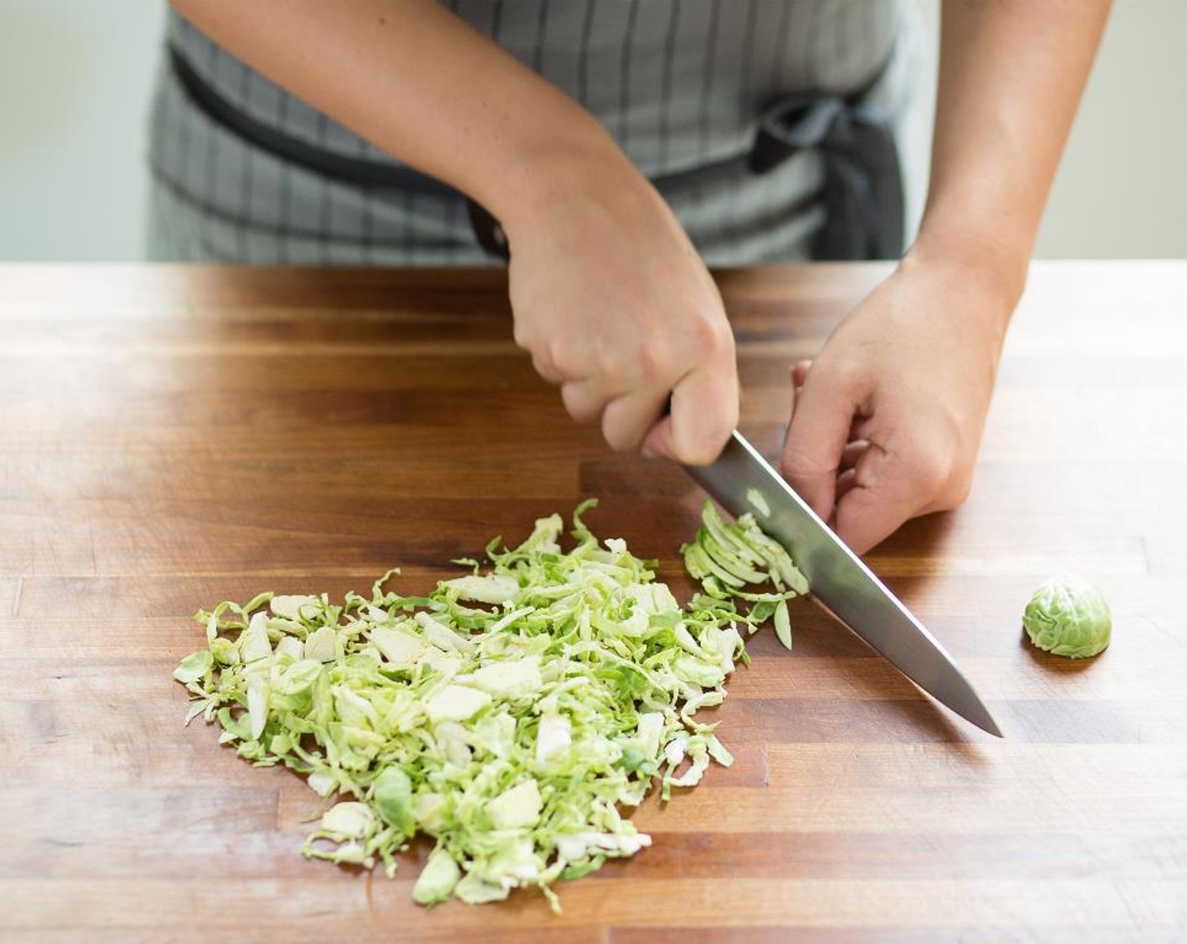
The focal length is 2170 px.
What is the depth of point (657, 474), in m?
0.908
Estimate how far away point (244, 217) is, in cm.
101.9
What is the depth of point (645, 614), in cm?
81.9
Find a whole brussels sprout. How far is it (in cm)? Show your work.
Location: (1068, 618)
Endpoints: (1030, 598), (1109, 638)
Apparent span = √((1109 - 1030)² + (638 - 598)²) = 89 px
Real span ≈ 3.3 cm
Distance from the camera = focal length · real span / apparent span = 2170 · 3.3 / 89 = 80.5 cm
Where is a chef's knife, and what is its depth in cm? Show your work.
Location: (838, 575)
Endpoints: (719, 458), (1000, 737)
Apparent span = √((1000 - 719)² + (737 - 458)²) = 396 px
Real span ≈ 15.1 cm
Distance from the camera = focal length · real span / apparent span = 2170 · 15.1 / 396 = 82.7 cm
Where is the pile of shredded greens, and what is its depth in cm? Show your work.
Location: (496, 700)
Endpoints: (188, 720), (786, 644)
Apparent span = √((786 - 188)² + (720 - 644)²) = 603 px
Real span ≈ 21.9 cm
Distance from the camera = focal length · real span / apparent span = 2170 · 21.9 / 603 = 78.8 cm
